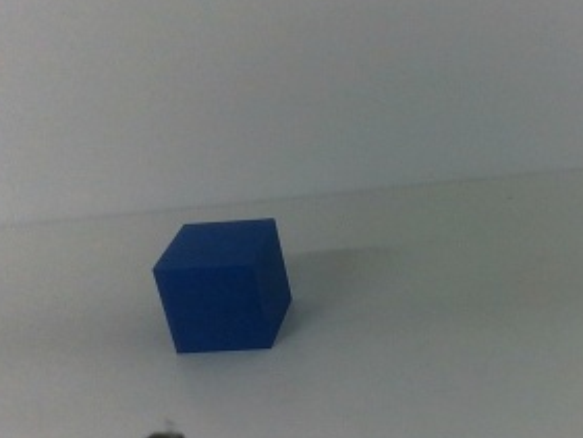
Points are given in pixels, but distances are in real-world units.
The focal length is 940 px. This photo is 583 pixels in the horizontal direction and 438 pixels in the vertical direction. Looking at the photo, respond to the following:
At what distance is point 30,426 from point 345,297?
0.174 meters

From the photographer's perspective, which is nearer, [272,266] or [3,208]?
[272,266]

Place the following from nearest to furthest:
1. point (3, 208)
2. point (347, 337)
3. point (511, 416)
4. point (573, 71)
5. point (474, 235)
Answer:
point (511, 416)
point (347, 337)
point (474, 235)
point (573, 71)
point (3, 208)

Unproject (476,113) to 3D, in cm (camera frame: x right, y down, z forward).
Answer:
(12.6, -7.3, 63.8)

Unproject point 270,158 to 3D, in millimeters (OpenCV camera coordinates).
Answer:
(-14, -42, 675)

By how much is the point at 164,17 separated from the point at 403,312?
0.872 feet

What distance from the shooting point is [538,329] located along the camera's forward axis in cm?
46.7

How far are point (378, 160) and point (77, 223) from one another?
21.6 cm

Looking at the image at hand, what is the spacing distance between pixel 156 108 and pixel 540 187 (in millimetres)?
268

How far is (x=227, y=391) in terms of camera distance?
464 millimetres

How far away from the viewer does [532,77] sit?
0.622m

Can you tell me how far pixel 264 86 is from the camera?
25.61 inches

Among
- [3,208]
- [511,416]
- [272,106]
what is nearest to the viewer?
[511,416]

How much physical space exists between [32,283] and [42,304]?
35mm

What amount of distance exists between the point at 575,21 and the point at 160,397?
1.162 ft

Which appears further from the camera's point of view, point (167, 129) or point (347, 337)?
point (167, 129)

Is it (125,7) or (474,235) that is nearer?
(474,235)

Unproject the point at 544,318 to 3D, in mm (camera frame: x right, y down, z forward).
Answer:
(131, 52, 476)

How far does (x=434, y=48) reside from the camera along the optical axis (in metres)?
0.622

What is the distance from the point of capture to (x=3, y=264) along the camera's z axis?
649 millimetres

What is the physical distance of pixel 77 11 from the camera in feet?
2.114

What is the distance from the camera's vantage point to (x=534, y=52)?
614 millimetres

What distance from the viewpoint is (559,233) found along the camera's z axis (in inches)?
22.05
